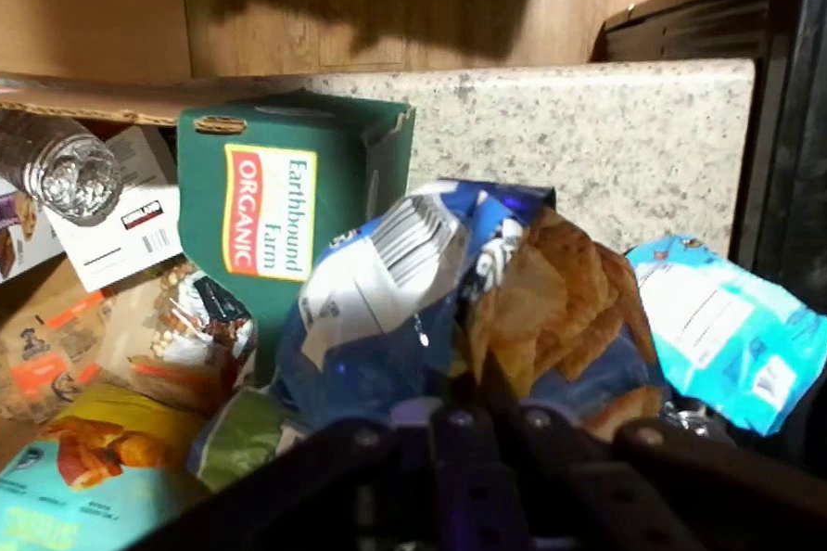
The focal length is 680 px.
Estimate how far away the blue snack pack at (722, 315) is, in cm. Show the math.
Real span: about 10.8 cm
Endpoints: (679, 390), (748, 272)
Span in the image = sqrt((748 - 679)^2 + (390 - 272)^2) = 137 px
Depth = focal length * real span / span in the image = 680 * 10.8 / 137 = 53.6 cm
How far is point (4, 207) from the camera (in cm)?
60.2
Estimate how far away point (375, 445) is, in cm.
11.8
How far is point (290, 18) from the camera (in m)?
1.416
